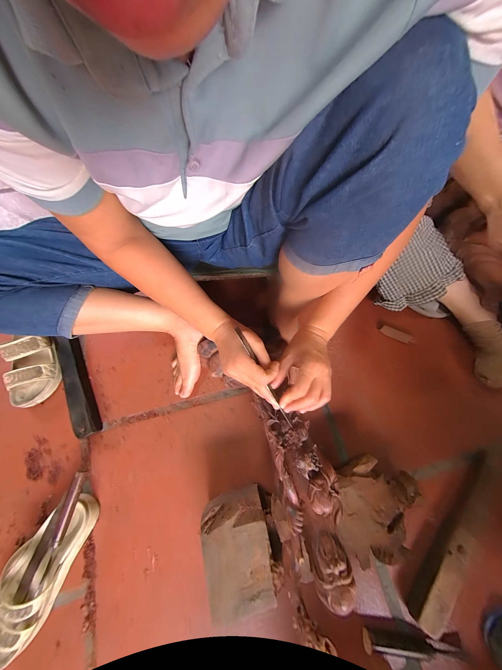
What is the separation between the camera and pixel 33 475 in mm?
432

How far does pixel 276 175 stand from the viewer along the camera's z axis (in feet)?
0.634

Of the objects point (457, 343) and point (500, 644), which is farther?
point (457, 343)

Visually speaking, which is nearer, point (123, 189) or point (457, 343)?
point (123, 189)

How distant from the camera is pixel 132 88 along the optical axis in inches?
4.81

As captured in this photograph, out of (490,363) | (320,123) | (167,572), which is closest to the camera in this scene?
(320,123)

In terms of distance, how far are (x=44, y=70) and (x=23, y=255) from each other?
288 mm

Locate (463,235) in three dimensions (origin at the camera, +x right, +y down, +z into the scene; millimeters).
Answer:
(442, -206, 454)

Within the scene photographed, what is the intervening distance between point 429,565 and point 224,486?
0.390m

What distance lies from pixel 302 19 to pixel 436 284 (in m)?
0.505

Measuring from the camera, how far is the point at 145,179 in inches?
8.01

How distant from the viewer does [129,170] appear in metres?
0.192

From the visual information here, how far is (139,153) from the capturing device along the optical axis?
181mm

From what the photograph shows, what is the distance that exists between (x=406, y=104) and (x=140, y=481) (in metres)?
0.608

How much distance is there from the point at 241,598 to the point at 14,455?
1.686ft

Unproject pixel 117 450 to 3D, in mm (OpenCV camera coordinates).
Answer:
(-277, 239, 454)

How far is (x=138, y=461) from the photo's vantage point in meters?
0.446

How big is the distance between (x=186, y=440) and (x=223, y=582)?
22.1cm

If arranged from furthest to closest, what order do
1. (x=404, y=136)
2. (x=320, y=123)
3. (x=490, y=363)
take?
(x=490, y=363), (x=320, y=123), (x=404, y=136)

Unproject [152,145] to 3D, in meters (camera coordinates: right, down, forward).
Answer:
(-0.081, -0.155, 0.178)

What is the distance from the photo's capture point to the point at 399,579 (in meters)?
0.396

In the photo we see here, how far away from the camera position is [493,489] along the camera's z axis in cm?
44.3

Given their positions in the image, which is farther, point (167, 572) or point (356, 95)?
point (167, 572)
